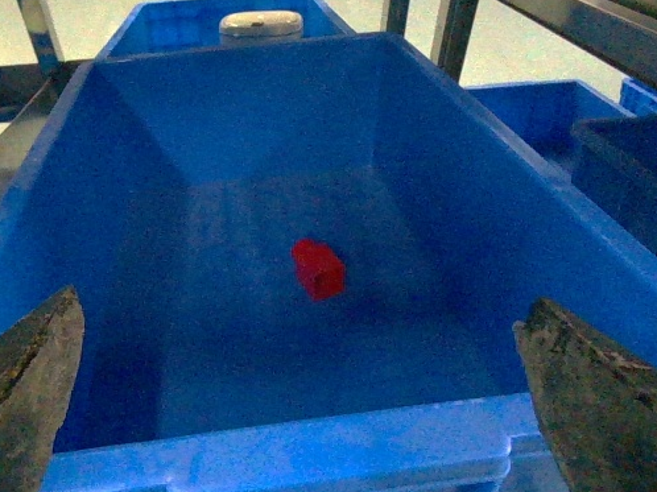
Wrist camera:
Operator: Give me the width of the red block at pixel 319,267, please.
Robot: Approx. 44 millimetres.
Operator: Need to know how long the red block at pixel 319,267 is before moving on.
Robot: Approx. 62 millimetres.
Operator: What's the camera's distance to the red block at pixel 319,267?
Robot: Approx. 478 millimetres.
